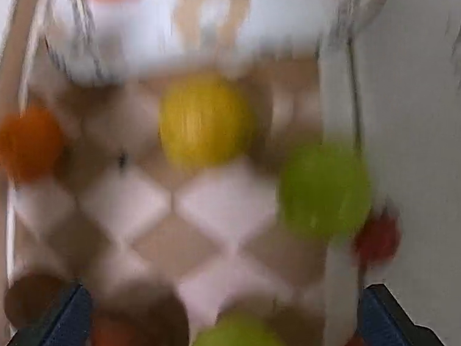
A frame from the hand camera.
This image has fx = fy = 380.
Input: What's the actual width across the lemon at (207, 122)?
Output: 2 in.
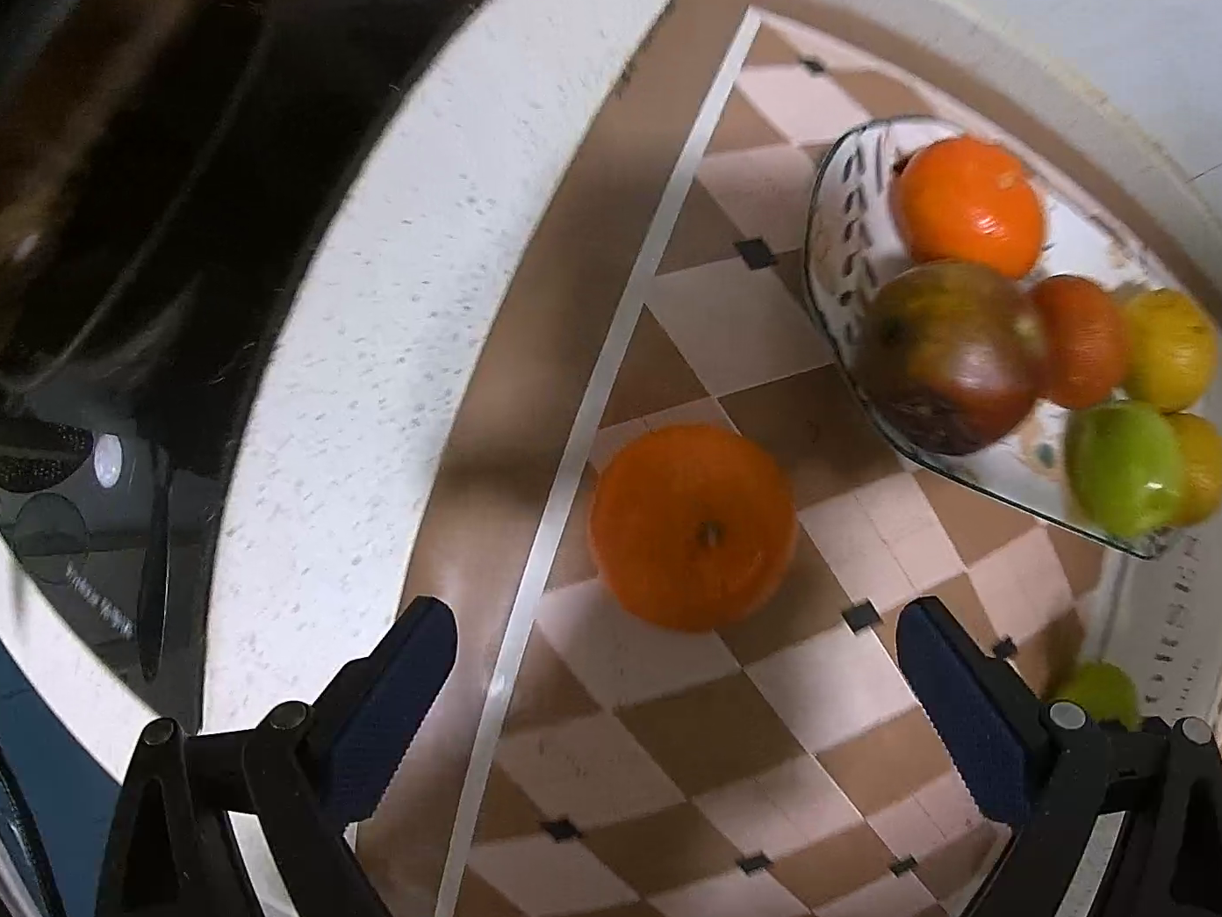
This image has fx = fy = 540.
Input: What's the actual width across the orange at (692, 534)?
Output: 2 in.
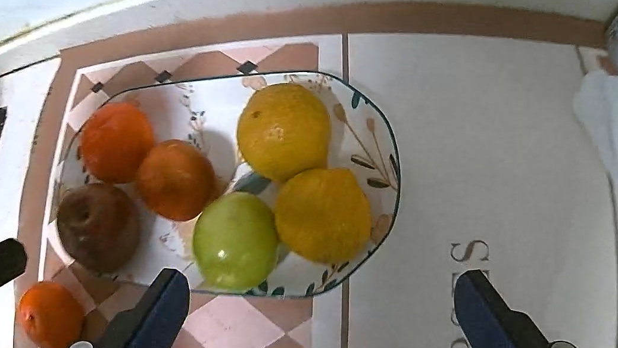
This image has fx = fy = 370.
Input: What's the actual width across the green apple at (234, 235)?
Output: 2 in.
